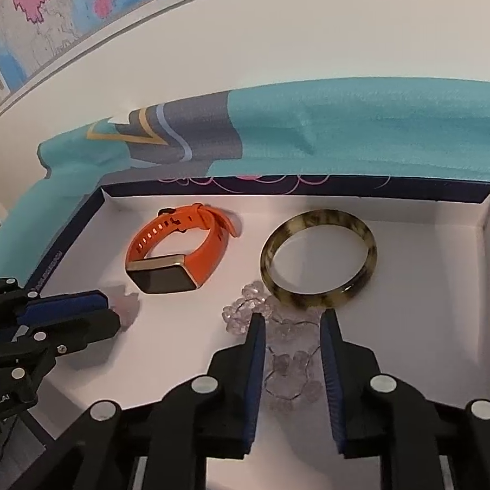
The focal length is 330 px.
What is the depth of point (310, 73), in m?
0.238
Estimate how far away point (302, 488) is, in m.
0.104
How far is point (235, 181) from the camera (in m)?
0.201
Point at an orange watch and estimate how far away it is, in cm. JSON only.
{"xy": [172, 272], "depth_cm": 17.5}
